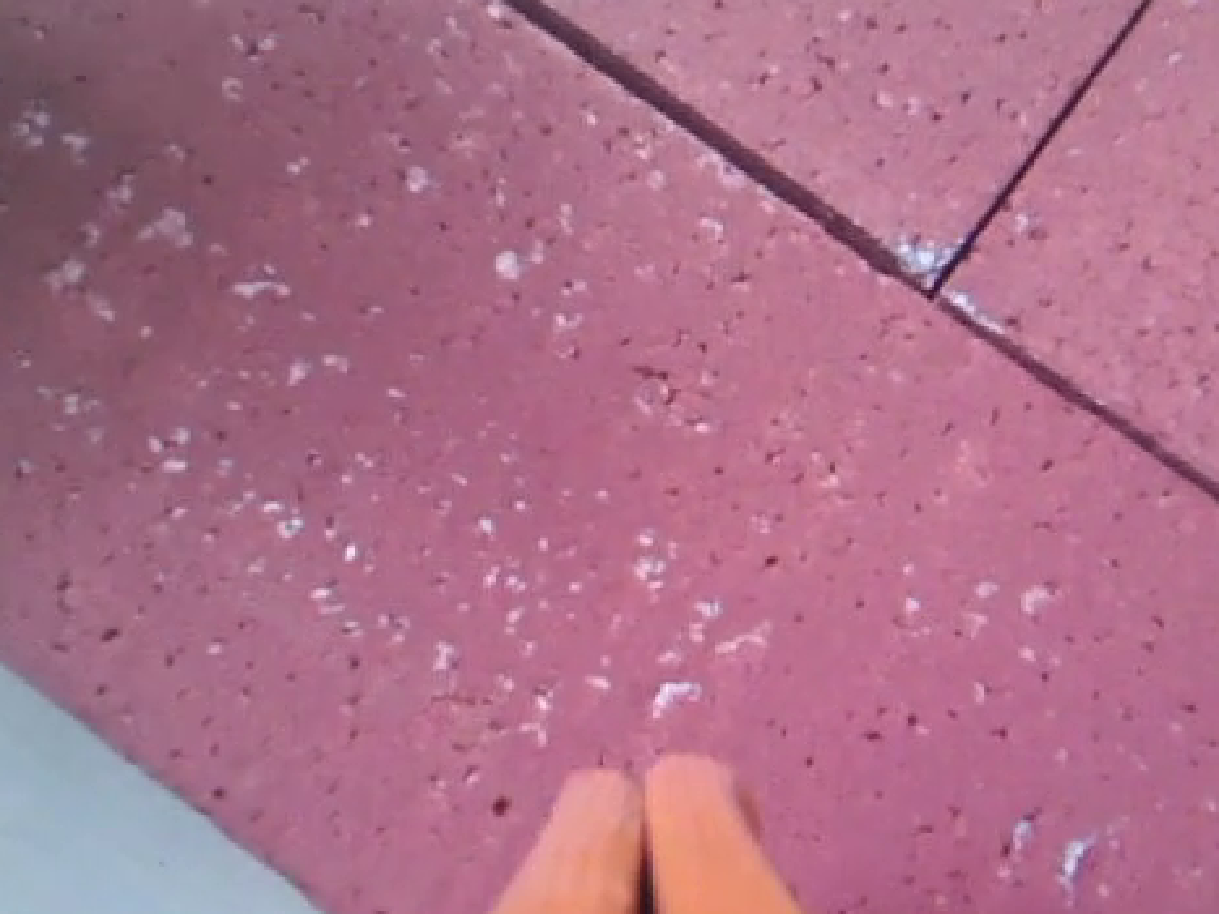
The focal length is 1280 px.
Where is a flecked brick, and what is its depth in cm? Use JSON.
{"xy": [338, 393], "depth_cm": 18.0}
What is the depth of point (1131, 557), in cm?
17.7
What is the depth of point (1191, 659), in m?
0.175
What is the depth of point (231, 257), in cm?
18.3
